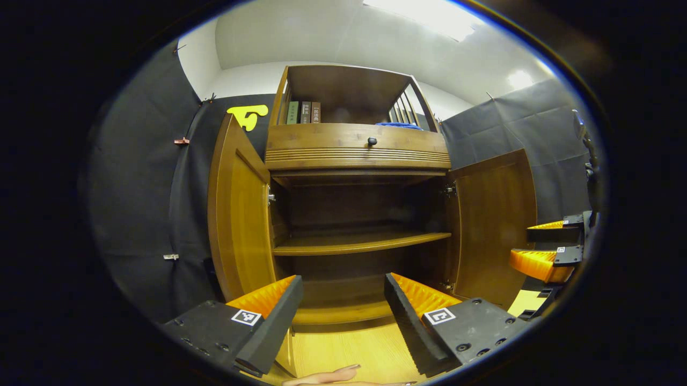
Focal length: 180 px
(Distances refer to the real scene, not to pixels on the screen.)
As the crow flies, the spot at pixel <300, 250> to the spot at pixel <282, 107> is 58.2 cm.
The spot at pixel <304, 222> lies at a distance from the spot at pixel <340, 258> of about 25.5 cm.
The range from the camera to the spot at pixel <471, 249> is 38.4 cm.
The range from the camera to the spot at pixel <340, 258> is 75.2 cm.
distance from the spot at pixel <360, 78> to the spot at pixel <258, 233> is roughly 82.0 cm
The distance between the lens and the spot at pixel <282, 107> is 55.9 cm.
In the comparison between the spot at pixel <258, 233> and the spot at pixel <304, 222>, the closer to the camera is the spot at pixel <258, 233>.
